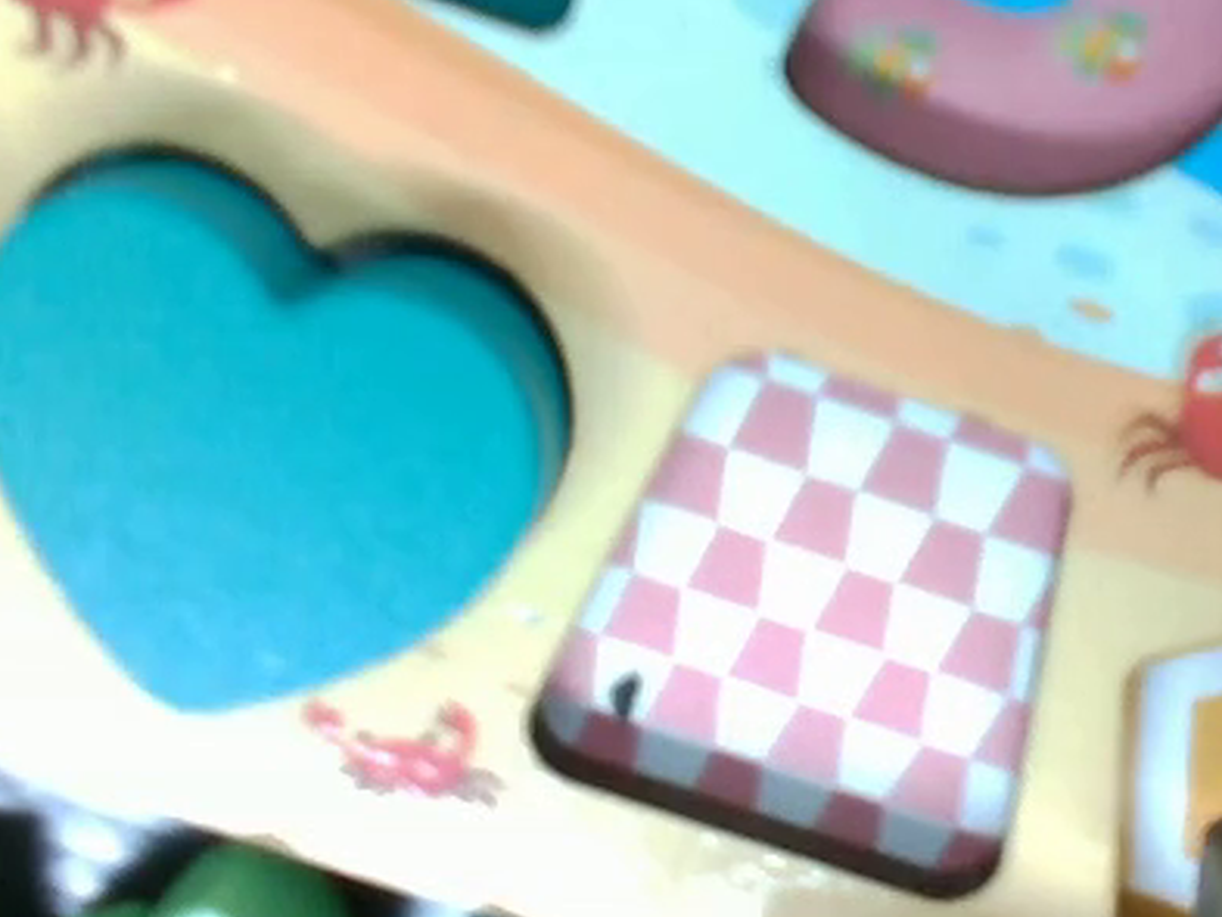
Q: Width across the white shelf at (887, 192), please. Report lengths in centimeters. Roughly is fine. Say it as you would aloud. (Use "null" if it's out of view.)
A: null
